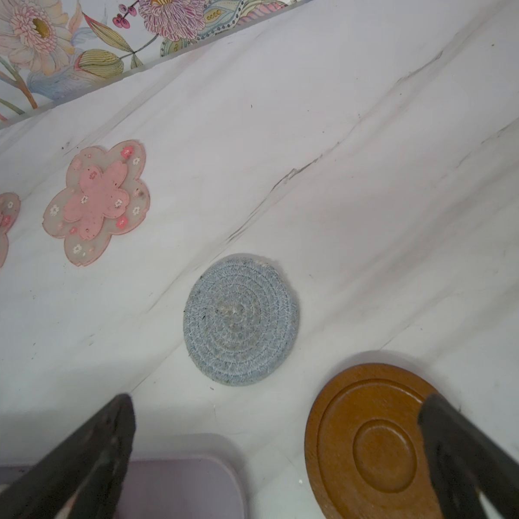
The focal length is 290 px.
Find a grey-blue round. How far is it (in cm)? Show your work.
Position in the image: (240, 319)
Opposite edges: (190, 357), (288, 284)
Size in the image = √((288 − 190)² + (357 − 284)²) = 122 px
Actual size ≈ 10.9 cm
Distance from the camera = focal length × actual size ÷ size in the image = 290 × 10.9 ÷ 122 = 25.9 cm
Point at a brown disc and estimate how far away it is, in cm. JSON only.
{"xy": [368, 444], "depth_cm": 20.3}
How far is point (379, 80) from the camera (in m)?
0.293
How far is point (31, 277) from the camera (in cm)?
35.2
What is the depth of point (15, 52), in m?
0.418
